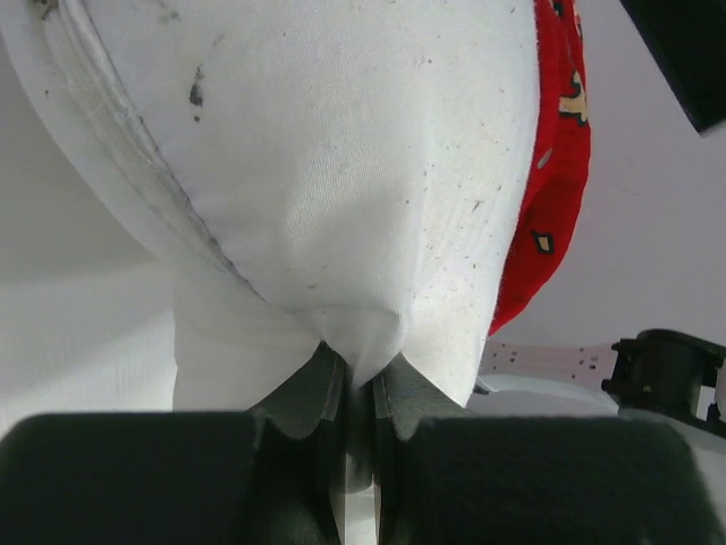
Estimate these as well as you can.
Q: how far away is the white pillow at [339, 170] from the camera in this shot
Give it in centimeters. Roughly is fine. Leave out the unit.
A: 13
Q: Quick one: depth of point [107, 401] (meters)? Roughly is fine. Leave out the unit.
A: 0.30
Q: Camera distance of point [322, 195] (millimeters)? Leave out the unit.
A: 129
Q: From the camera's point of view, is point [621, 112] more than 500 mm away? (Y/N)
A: Y
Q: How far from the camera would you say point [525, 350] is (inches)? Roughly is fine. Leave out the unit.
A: 22
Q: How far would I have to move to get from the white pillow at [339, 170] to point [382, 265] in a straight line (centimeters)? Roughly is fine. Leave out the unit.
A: 3
